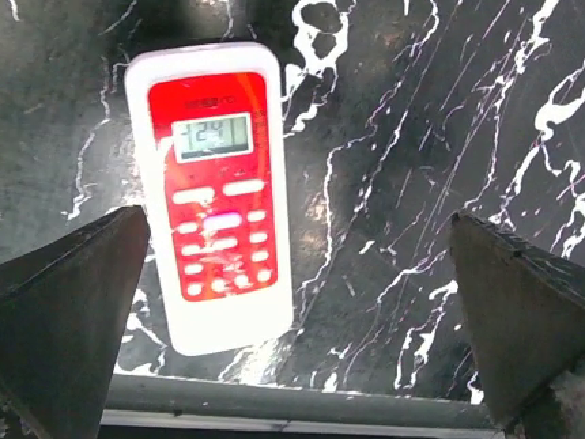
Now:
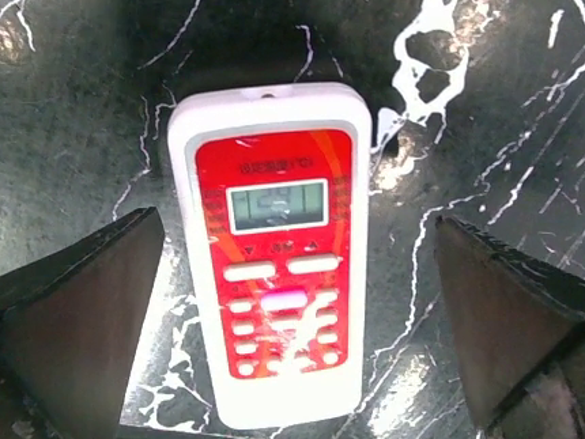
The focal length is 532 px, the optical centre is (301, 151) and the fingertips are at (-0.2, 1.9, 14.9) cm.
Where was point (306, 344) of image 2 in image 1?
[243, 263]
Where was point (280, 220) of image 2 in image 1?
[215, 150]
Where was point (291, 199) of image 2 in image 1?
[222, 131]
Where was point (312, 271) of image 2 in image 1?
[243, 192]
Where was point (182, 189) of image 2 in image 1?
[138, 125]
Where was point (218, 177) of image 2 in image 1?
[166, 113]
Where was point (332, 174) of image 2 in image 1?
[253, 109]
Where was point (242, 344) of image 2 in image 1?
[190, 265]
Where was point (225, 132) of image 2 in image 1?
[170, 76]
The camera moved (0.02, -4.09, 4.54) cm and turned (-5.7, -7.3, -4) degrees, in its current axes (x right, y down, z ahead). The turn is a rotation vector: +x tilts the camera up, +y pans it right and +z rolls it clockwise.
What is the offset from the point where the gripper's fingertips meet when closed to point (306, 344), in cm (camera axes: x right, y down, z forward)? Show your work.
Same point in image 1: (243, 263)
Lens distortion: small
Corrected for the turn = (243, 263) rotated by (5.7, 7.3, 4) degrees = (306, 206)
Disparity in y = 206 - 344 = -138 px
Pixels from centre = 206 - 151 = 55 px
Depth = (focal length × move down - pixels from centre × move ahead) / disparity = (532 × (-4.09) - 55 × 4.54) / (-138) = (-2175.88 - 249.7) / (-138) = -2425.58 / (-138) = 17.6 cm
Right of the camera = (x - centre x) × depth / focal length = (306 - 301) × 17.6 / 532 = 0.2 cm
Down from the camera = (y - centre y) × depth / focal length = (344 - 151) × 17.6 / 532 = 6.4 cm
From the fingertips = (right, down, depth) - fingertips = (0.2, 6.4, 17.6) - (-0.2, 1.9, 14.9) = (0.4, 4.5, 2.7) cm
Would the fingertips close on that exact spot? no
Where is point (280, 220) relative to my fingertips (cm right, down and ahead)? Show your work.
Same point in image 1: (215, 150)
Lens distortion: small
Corrected for the turn = (215, 150) rotated by (5.7, 7.3, 4) degrees = (285, 94)
Disparity in y = 94 - 220 = -126 px
Pixels from centre = 94 - 151 = -57 px
Depth = (focal length × move down - pixels from centre × move ahead) / disparity = (532 × (-4.09) - (-57) × 4.54) / (-126) = (-2175.88 - (-258.78)) / (-126) = -1917.1 / (-126) = 15.2 cm
Right of the camera = (x - centre x) × depth / focal length = (280 - 301) × 15.2 / 532 = -0.6 cm
Down from the camera = (y - centre y) × depth / focal length = (220 - 151) × 15.2 / 532 = 2.0 cm
From the fingertips = (right, down, depth) - fingertips = (-0.6, 2.0, 15.2) - (-0.2, 1.9, 14.9) = (-0.4, 0.1, 0.3) cm
Would the fingertips close on that exact spot? yes
